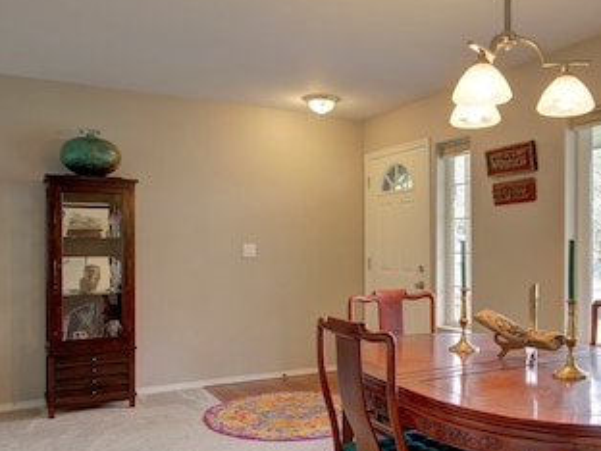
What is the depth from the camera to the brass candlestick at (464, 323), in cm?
248.0
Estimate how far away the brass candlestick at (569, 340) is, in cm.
192.2
